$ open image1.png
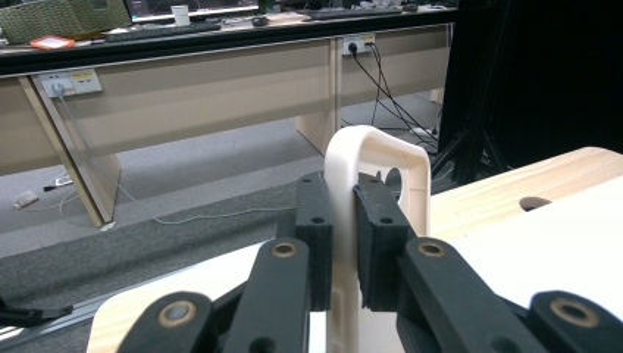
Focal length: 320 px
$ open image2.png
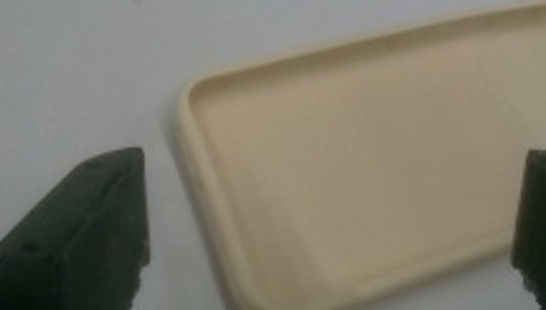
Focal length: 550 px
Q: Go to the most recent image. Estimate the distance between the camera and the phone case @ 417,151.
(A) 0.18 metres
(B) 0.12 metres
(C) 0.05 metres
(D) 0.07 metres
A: A
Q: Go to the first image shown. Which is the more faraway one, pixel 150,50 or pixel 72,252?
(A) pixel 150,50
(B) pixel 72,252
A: B
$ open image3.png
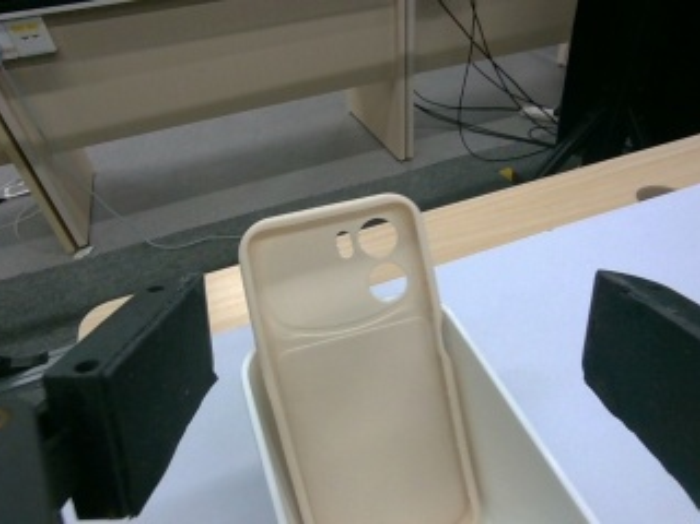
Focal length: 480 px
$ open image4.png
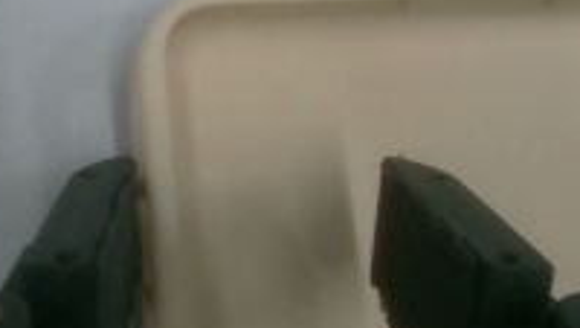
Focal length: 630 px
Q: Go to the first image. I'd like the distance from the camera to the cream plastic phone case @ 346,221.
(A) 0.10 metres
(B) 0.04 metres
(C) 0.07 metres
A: A
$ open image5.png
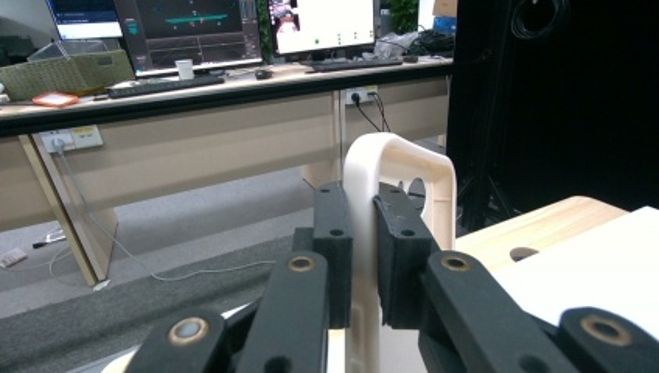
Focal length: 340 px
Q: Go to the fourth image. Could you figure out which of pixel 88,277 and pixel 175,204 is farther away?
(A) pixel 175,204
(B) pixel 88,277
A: A
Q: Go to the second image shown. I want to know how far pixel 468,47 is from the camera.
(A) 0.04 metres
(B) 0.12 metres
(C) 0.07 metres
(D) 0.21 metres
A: D
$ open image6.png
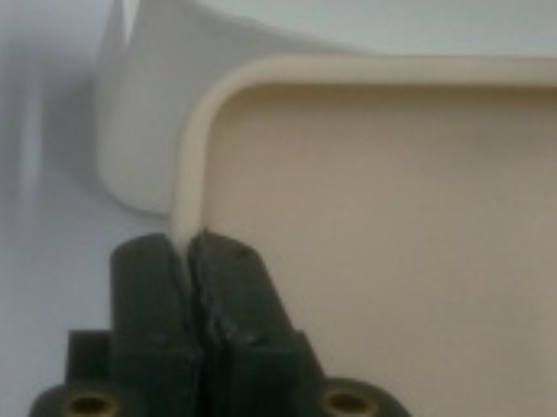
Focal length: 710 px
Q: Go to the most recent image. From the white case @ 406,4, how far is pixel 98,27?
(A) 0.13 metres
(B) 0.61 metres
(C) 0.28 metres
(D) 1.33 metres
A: A
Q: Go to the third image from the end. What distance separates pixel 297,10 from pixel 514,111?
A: 0.05 metres
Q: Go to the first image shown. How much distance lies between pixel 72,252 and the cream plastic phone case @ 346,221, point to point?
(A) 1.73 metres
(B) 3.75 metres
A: A
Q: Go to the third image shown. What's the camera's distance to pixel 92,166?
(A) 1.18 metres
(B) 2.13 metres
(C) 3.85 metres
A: B
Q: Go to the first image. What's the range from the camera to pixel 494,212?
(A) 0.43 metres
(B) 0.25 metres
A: A
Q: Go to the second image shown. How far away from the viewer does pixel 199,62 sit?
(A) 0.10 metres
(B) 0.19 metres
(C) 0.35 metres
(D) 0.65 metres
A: B
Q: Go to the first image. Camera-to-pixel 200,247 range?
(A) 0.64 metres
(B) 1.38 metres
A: B
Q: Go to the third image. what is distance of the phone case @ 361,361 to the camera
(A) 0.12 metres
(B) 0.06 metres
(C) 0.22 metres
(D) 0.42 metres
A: C
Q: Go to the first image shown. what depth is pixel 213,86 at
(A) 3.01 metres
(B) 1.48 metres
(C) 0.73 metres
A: B
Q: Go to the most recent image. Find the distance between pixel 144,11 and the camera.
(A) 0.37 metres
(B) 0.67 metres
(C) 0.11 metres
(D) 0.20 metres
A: D
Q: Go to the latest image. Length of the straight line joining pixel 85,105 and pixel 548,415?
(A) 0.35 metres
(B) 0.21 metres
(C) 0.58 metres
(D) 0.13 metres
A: B
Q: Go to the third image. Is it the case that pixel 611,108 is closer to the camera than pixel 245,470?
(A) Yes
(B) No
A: B
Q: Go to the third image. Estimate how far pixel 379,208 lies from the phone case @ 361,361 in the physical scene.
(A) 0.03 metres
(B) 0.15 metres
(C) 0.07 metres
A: C
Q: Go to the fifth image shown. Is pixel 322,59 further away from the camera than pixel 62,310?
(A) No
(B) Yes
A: B
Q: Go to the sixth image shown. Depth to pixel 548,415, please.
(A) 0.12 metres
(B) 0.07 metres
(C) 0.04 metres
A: A
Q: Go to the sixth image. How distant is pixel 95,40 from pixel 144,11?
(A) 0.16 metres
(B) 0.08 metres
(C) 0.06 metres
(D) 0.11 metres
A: D
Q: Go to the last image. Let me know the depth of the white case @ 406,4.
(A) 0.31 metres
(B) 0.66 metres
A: A
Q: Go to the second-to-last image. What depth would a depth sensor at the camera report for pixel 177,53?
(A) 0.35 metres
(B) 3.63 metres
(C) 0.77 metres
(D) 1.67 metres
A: D
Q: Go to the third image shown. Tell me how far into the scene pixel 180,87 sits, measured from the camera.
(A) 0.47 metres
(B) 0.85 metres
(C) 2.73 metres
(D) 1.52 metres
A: D
